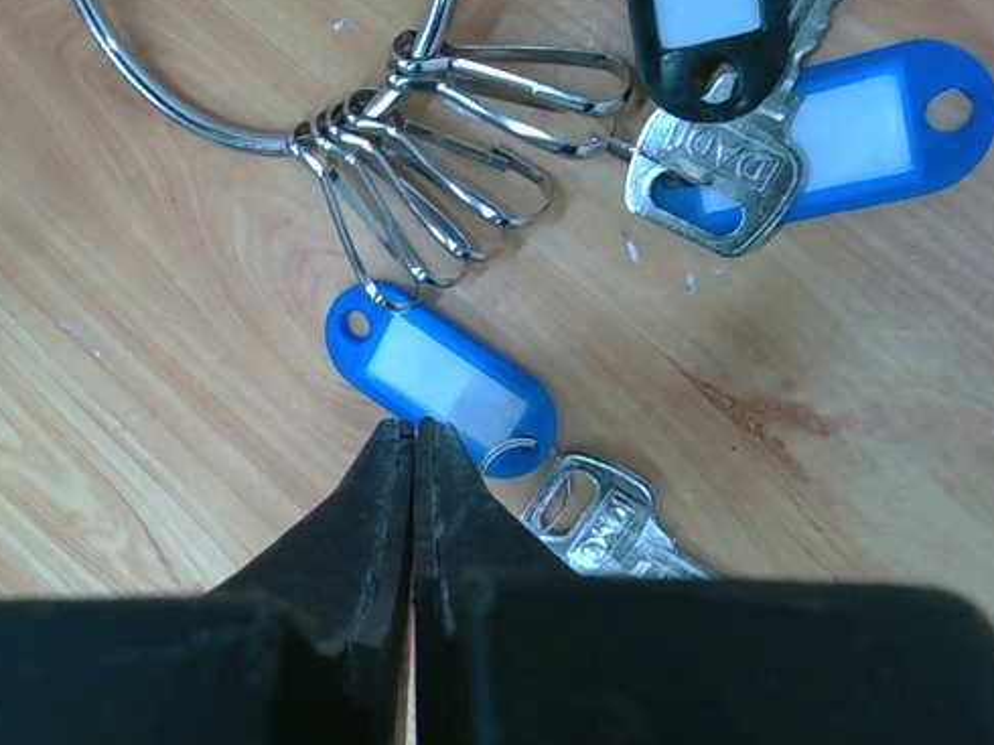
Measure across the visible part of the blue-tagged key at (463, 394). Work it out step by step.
True size ~ 4.9 cm
Edges: (329, 310), (552, 450)
Size in pixels = sqrt((552 - 329)**2 + (450 - 310)**2) = 263 px
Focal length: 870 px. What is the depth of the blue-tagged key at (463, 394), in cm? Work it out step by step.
Distance = focal length * true size / size in pixels = 870 * 4.9 / 263 = 16.2 cm
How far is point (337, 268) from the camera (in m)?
0.167
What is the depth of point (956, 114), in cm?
12.4
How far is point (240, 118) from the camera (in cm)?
16.6
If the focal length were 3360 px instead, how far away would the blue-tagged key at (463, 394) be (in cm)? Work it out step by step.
Distance = focal length * true size / size in pixels = 3360 * 4.9 / 263 = 62.6 cm
